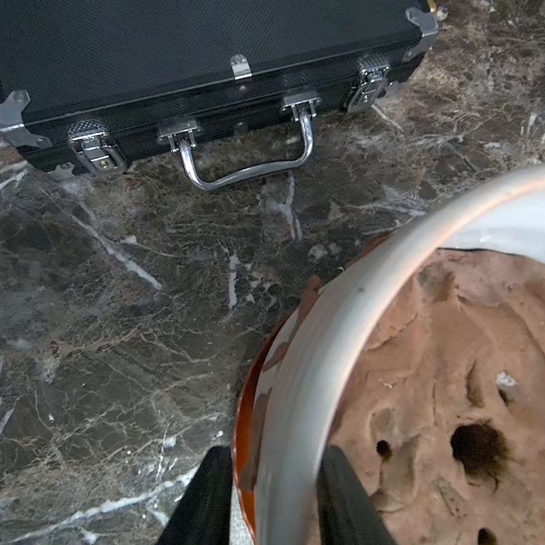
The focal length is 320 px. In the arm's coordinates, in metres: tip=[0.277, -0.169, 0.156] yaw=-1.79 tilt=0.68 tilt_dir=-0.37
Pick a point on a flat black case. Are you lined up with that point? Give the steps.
Flat black case: at (194, 59)
Spot straight below the gripper: (274, 459)
Error right in the image: about -0.041 m
Error up in the image: about 0.199 m
Image right, in the arm's axes = (cos(yaw), sin(yaw)) = (cos(-1.79), sin(-1.79)) = (-0.217, -0.976)
Image up, in the arm's axes = (-sin(yaw), cos(yaw)) = (0.976, -0.217)
Move = error right * image right + error up * image up = -0.041 * (-0.217, -0.976) + 0.199 * (0.976, -0.217) = (0.203, -0.003) m
Target = tip + move = (0.277, -0.169) + (0.203, -0.003) = (0.480, -0.172) m
Distance to move = sqrt(0.203^2 + (-0.003)^2) = 0.203 m
Lined up (within 0.02 m)? 0.203 >= 0.02, so no
